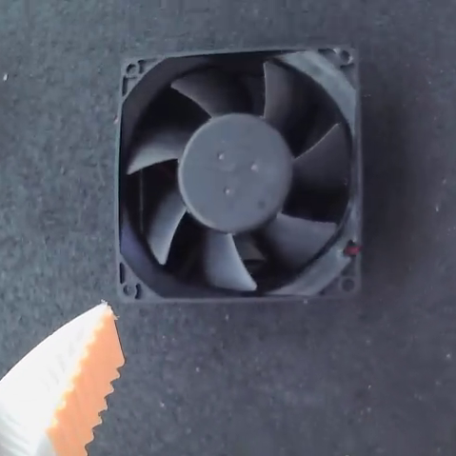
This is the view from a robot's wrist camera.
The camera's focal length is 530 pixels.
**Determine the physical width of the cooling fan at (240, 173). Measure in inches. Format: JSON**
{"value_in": 3.7}

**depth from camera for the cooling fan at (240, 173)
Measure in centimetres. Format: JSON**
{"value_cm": 19.2}

